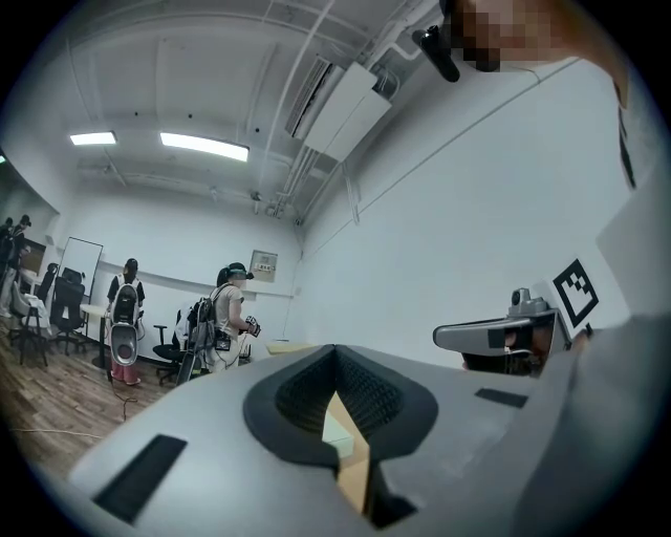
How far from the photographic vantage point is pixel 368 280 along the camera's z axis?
132.0 centimetres

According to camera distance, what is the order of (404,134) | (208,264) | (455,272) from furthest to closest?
(208,264) → (404,134) → (455,272)

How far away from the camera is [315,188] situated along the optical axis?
2.670m

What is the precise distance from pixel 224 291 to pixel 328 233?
151.7 centimetres

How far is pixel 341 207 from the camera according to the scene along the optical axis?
2.047 metres

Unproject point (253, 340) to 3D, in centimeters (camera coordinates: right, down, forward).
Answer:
(-138.4, 124.4, 241.6)

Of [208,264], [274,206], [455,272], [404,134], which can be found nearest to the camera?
[455,272]

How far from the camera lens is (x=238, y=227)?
8.857 ft

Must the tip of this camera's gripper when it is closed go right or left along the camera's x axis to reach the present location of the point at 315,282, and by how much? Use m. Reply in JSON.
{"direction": "left", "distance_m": 0.286}

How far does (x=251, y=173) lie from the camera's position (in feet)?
7.590

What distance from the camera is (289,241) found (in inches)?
125.39

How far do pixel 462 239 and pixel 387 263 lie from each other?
1.829 feet

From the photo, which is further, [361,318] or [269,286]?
[269,286]

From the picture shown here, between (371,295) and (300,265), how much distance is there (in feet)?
6.845

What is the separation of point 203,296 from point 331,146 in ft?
9.566

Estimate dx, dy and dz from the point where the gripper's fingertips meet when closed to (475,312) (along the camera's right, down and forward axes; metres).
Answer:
(0.663, 0.156, 0.480)

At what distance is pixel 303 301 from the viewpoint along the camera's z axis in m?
2.575

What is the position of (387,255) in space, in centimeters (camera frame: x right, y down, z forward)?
(41.4, -9.8, 118.8)

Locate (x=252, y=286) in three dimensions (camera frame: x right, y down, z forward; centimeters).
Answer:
(-144.3, 33.4, 261.4)

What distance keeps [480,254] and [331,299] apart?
1.467m

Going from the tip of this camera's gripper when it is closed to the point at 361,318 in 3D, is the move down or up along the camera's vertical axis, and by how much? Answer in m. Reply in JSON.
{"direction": "down", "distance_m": 0.375}

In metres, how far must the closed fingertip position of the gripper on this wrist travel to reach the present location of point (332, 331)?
1.654

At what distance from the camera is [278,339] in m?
2.626

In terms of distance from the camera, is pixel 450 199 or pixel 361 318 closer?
pixel 450 199

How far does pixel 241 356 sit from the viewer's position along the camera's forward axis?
2118mm

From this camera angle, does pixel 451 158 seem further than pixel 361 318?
No

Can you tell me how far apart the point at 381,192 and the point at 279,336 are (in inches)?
107.40
